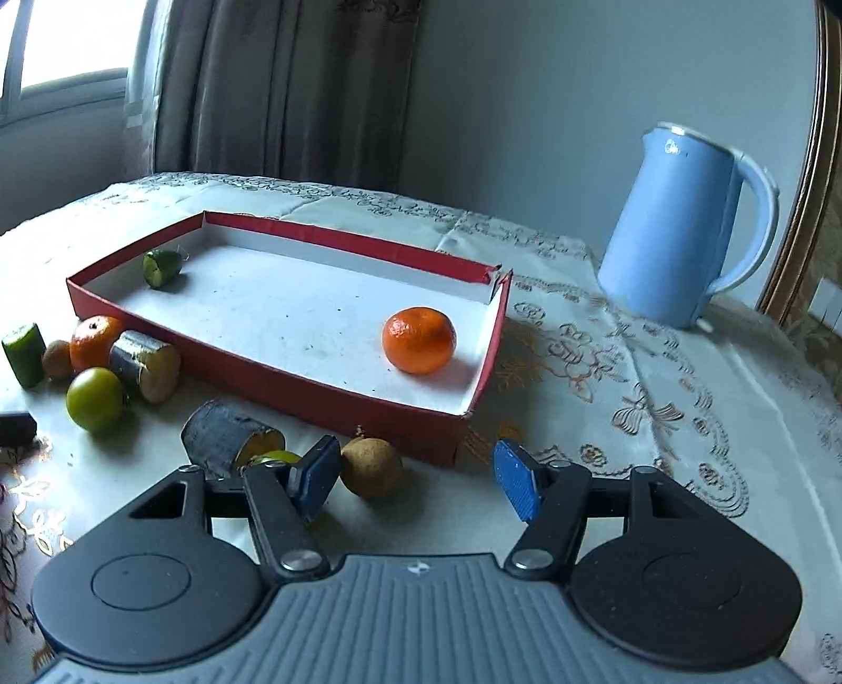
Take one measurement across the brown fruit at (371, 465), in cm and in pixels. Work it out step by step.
True size ≈ 2.5 cm
Opposite edges: (370, 498), (373, 438)
Size in the image = √((373 - 370)² + (498 - 438)²) = 60 px
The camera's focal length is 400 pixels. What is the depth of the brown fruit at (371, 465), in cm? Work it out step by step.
Depth = focal length · true size / size in the image = 400 · 2.5 / 60 = 16.7 cm
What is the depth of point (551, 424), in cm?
22.7
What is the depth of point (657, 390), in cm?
27.2
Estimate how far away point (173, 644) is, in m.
0.033
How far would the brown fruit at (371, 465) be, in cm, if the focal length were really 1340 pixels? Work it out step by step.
Depth = focal length · true size / size in the image = 1340 · 2.5 / 60 = 55.8 cm
